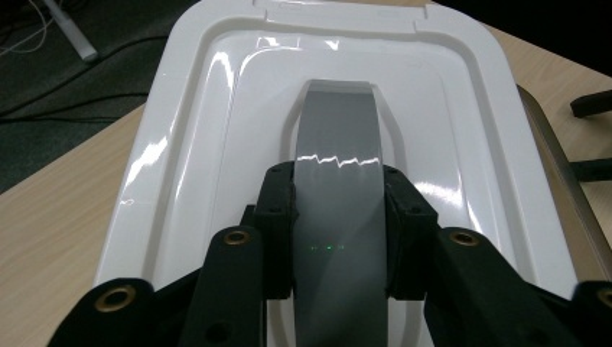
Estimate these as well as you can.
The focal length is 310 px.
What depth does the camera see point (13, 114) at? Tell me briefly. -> The estimated depth of point (13, 114) from the camera is 1.308 meters.
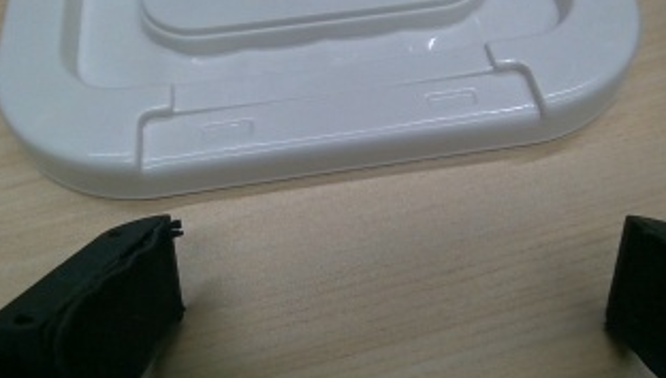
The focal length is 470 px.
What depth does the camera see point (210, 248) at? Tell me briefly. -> The estimated depth of point (210, 248) from the camera is 0.109 meters.
